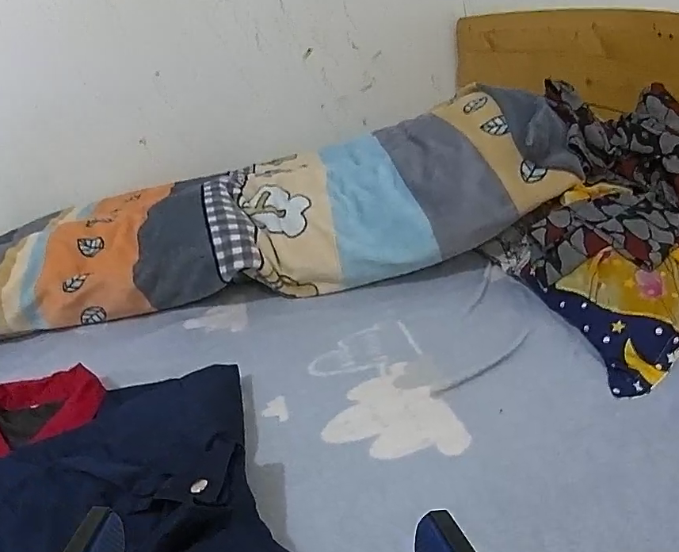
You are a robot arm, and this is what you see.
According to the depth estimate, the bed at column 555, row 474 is 34 cm from the camera.
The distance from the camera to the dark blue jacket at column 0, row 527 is 31 cm.
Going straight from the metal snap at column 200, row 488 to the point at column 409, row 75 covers 118 cm.
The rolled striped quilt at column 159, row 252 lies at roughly 64 cm from the camera.
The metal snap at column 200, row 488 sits 31 cm from the camera.
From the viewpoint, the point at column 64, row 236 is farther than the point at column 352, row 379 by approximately 21 cm.
